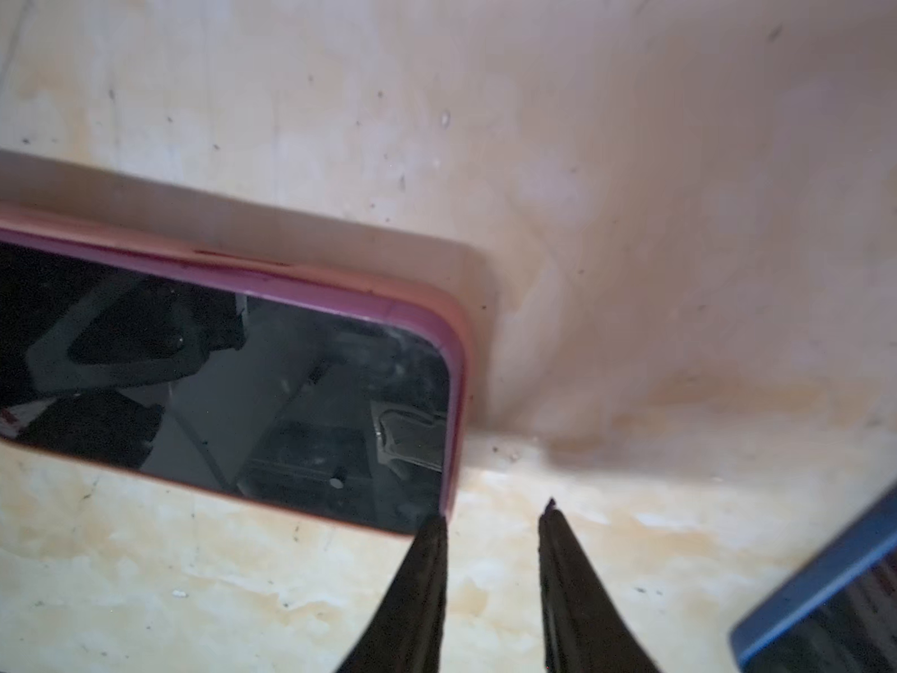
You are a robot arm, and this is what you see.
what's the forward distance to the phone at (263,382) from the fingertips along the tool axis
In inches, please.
Approx. 0.7 in.

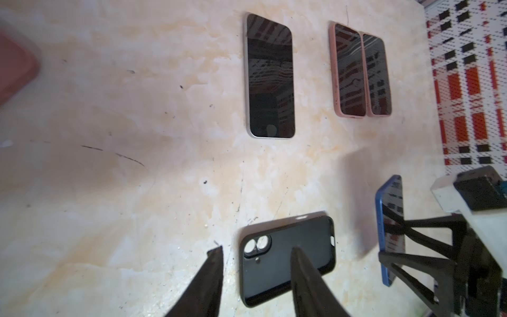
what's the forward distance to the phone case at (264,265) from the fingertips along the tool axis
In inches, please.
Approx. 3.0 in.

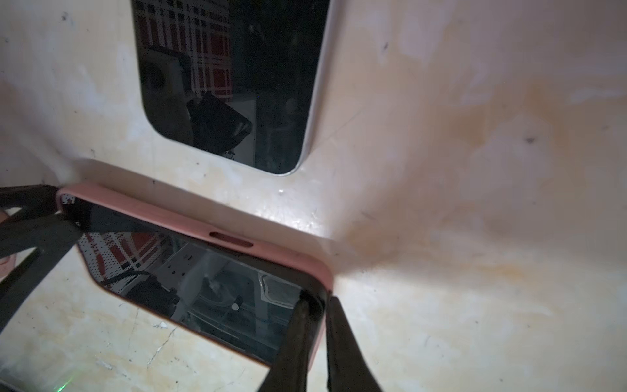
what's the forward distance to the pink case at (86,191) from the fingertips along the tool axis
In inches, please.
Approx. 1.6 in.

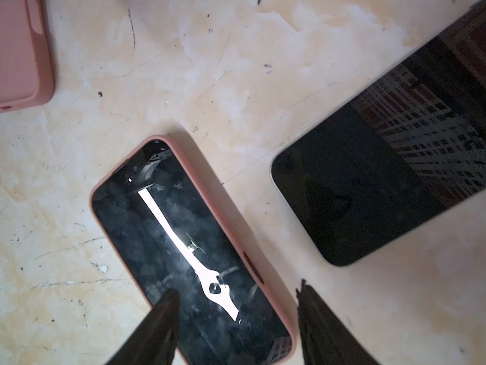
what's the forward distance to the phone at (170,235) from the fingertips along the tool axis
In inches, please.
Approx. 1.8 in.

